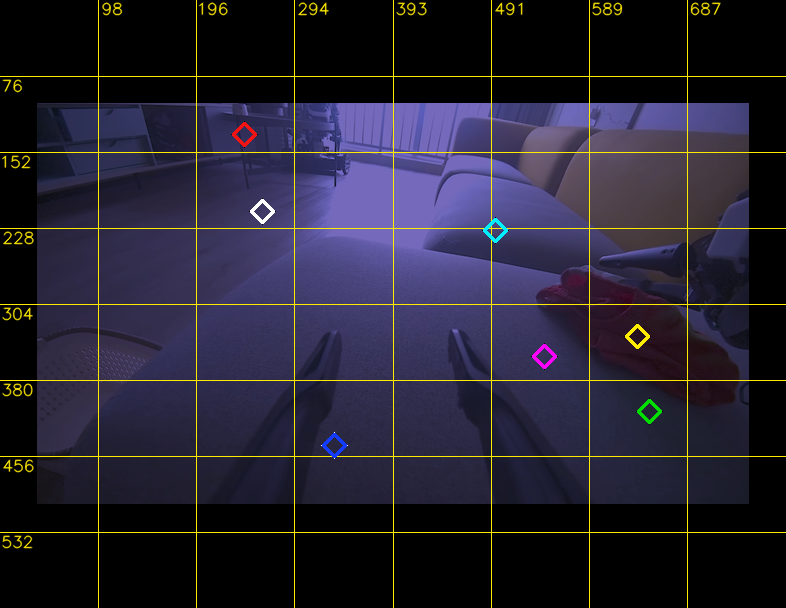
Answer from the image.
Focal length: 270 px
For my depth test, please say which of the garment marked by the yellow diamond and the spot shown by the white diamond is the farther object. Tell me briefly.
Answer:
the spot shown by the white diamond
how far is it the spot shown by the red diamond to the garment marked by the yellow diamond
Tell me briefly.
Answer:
Around 2641 mm.
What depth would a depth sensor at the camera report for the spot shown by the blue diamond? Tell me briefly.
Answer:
Roughly 212 mm from the viewpoint.
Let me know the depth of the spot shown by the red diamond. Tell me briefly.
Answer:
Looks like 2094 mm.
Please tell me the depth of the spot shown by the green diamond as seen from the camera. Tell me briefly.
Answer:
248 mm from the camera.
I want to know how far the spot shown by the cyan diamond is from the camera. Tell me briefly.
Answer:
Estimated at 696 mm.
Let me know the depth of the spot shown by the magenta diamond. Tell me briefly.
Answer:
Its depth is about 296 mm.
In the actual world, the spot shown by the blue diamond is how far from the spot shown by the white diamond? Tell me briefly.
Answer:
Roughly 1593 mm.
